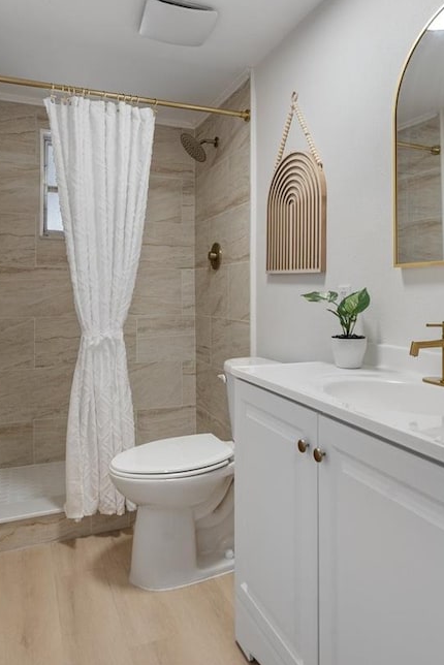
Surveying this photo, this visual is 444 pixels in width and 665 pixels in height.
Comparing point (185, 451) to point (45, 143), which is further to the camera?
point (45, 143)

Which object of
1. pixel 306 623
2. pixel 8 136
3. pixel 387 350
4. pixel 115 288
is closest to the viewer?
pixel 306 623

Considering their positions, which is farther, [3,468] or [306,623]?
[3,468]

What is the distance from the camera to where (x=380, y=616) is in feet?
3.42

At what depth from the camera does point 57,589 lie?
6.93ft

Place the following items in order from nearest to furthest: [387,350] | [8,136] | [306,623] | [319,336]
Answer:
1. [306,623]
2. [387,350]
3. [319,336]
4. [8,136]

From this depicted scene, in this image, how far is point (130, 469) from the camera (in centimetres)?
202

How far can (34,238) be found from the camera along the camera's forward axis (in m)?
3.09

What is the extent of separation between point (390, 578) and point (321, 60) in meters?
1.79

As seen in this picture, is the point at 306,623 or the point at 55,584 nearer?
the point at 306,623

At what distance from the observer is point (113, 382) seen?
2.44 m

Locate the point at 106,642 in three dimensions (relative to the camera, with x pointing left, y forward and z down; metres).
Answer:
(0.36, 1.80, 0.98)

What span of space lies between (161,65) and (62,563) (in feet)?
7.81

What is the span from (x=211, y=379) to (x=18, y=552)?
1.34 meters

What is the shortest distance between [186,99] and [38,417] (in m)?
2.13

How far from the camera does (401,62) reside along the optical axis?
1.51m

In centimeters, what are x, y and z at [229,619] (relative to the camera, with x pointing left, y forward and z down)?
(-3, 190, 97)

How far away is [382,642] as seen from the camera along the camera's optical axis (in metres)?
1.04

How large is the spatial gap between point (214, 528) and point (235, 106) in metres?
2.13

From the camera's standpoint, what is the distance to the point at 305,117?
2036mm

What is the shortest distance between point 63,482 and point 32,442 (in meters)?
0.43

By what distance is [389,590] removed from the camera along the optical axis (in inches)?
39.7

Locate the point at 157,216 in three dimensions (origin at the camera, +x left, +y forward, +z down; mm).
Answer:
(425, 3334, -775)
